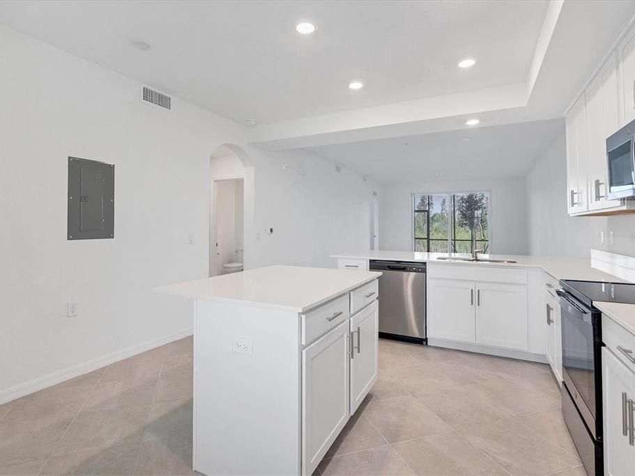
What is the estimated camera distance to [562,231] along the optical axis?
4919mm

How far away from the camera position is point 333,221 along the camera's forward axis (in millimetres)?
7166

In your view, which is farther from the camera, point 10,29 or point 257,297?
point 10,29

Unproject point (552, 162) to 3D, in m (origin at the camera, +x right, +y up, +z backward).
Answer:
(3.68, 1.18, -5.48)

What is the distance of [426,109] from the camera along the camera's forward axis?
377cm

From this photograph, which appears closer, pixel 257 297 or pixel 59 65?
pixel 257 297

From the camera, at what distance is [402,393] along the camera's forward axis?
253 cm

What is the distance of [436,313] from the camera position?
3488mm

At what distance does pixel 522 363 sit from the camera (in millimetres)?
3143

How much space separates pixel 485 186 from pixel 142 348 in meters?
9.13

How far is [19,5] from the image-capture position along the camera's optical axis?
2.22 metres

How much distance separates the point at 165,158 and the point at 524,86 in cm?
368

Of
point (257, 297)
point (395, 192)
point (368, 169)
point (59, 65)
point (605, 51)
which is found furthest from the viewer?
point (395, 192)

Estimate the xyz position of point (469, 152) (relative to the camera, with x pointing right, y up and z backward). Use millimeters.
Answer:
(2697, 1525, -6188)

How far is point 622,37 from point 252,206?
400 centimetres

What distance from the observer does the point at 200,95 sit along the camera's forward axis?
12.2 feet

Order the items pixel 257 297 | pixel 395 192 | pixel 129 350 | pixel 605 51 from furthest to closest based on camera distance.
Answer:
pixel 395 192 → pixel 129 350 → pixel 605 51 → pixel 257 297

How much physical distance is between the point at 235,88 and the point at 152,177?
1254mm

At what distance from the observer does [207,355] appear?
1653mm

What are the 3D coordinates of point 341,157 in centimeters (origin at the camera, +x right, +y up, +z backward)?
(45, 155, -664)

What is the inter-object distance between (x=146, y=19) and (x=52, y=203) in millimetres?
1578

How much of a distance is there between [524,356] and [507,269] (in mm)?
822

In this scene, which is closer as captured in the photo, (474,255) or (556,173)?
(474,255)
